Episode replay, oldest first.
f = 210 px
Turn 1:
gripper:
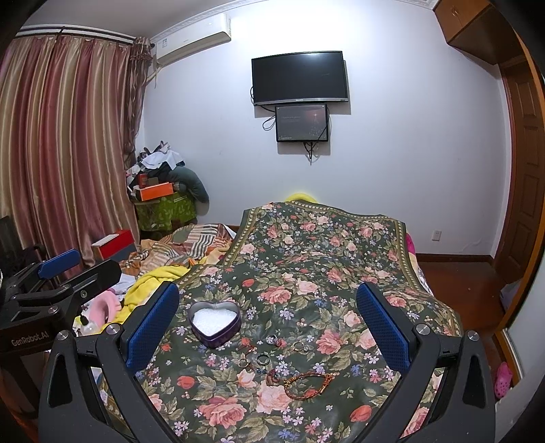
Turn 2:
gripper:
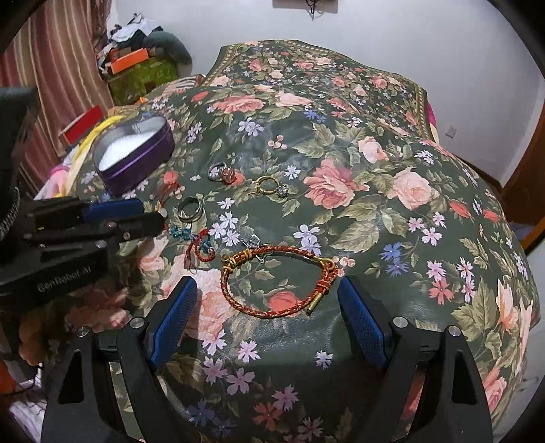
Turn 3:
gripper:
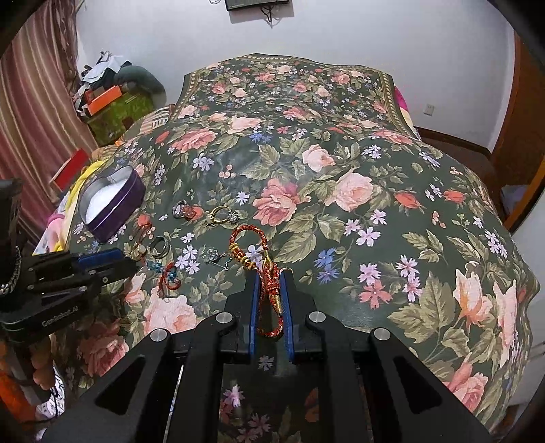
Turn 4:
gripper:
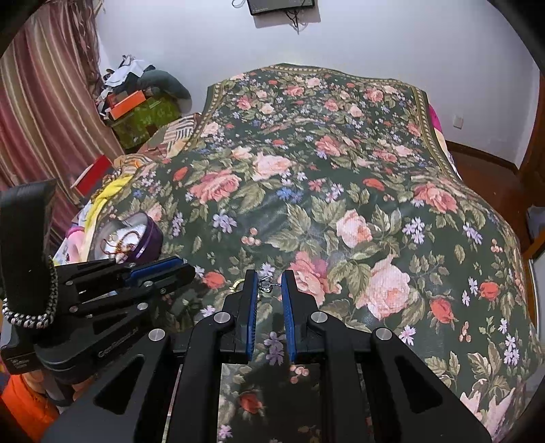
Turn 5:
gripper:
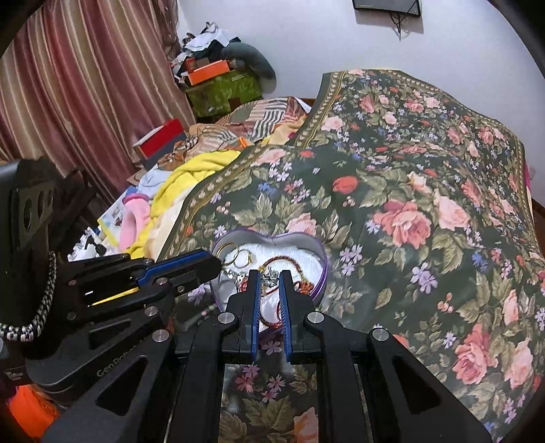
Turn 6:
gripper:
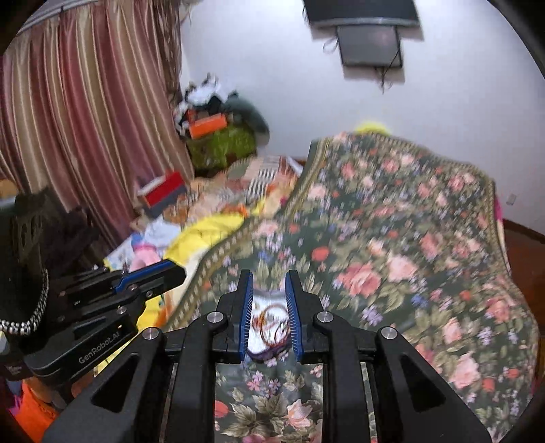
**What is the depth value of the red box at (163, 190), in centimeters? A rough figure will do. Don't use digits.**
one hundred eight centimetres

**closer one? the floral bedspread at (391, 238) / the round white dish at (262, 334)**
the round white dish

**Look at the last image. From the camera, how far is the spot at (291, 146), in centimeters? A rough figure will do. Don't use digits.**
one hundred sixty-five centimetres

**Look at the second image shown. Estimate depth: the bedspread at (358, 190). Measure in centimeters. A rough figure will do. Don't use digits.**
sixteen centimetres

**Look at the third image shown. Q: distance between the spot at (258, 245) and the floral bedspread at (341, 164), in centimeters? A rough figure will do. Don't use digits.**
twelve centimetres

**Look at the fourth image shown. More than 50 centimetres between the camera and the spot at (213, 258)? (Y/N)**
N

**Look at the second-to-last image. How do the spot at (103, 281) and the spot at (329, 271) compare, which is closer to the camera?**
the spot at (103, 281)

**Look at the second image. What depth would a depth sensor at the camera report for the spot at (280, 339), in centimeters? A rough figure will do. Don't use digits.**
ten centimetres

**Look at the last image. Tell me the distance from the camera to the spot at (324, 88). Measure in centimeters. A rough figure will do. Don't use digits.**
one hundred eighteen centimetres

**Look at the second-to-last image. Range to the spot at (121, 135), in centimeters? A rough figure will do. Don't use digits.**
one hundred twenty-one centimetres

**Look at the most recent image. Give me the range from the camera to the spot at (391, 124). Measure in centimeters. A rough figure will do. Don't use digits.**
one hundred nine centimetres

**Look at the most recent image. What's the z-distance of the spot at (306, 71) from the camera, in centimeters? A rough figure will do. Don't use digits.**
one hundred sixteen centimetres

